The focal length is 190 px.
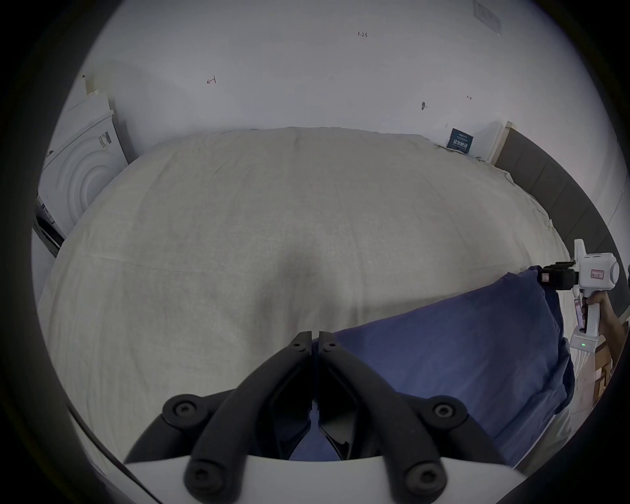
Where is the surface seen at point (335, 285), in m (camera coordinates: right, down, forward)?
(0.023, 0.040, 0.219)

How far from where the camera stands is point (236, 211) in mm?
291

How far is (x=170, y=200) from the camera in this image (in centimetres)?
31.4

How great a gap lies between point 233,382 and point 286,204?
268 mm

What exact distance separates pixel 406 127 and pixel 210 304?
1.03m

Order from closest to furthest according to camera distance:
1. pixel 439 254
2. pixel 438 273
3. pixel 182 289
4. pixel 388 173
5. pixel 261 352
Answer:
1. pixel 261 352
2. pixel 182 289
3. pixel 438 273
4. pixel 439 254
5. pixel 388 173

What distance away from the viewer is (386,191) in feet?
1.15

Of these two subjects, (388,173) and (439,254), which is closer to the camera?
(439,254)

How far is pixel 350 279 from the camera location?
225 millimetres

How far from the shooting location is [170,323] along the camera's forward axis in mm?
174

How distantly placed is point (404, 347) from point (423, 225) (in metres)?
0.23

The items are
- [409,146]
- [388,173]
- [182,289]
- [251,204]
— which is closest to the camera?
[182,289]

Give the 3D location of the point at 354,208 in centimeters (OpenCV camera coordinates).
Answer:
(6.6, -7.5, 30.7)

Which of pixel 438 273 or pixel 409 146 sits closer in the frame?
pixel 438 273

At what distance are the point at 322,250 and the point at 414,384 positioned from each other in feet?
0.64

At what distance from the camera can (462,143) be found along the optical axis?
0.72 meters

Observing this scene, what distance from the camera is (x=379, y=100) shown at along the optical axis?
2.032 ft

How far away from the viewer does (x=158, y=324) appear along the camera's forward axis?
17.0 centimetres

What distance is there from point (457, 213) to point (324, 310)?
14.36 inches

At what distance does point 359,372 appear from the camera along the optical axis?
66 millimetres

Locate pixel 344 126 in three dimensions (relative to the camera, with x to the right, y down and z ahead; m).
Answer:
(0.133, -0.582, 0.726)

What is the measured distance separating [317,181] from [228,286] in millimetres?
260

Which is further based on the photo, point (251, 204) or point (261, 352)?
point (251, 204)
